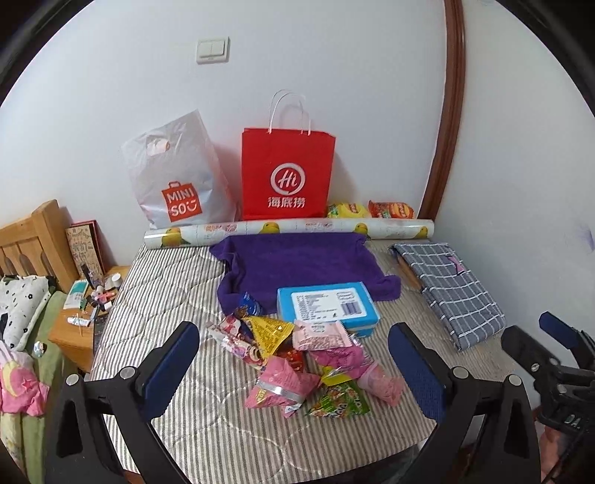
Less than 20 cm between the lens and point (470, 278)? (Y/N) N.
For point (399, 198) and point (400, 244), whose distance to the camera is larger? Point (399, 198).
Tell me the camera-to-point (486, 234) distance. 54.5 cm.
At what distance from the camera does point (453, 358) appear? 33.4 cm.
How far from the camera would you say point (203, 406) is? 25.6 cm.
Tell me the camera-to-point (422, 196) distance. 79.5 cm.
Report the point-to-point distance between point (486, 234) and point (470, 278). 19.8 cm.
